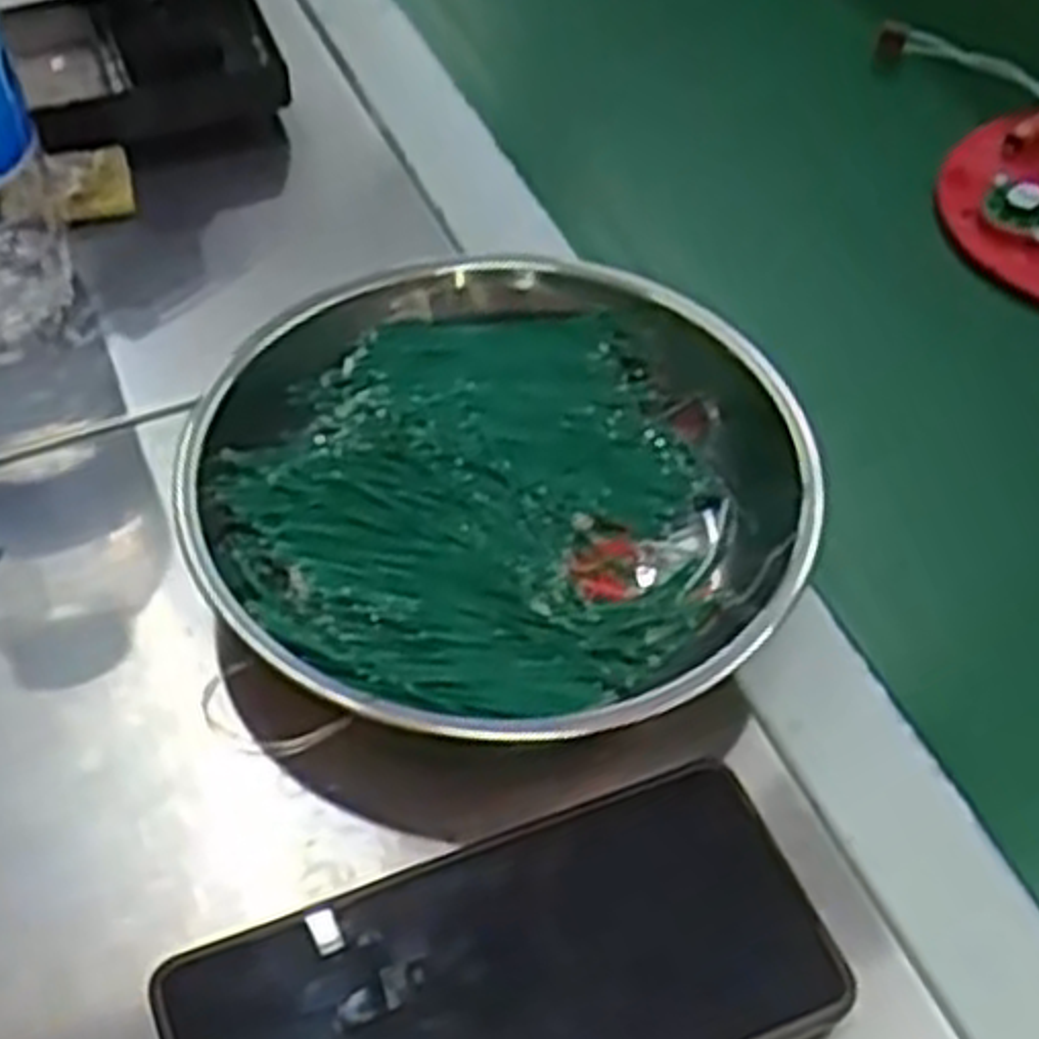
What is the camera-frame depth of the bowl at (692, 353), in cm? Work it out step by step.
Opposite edges: (170, 499), (824, 499)
True size across the view ≈ 20.2 cm
Size in pixels = 824 - 170 = 654 px
Focal length ≈ 1400 px
Depth = focal length * true size / size in pixels = 1400 * 20.2 / 654 = 43.2 cm
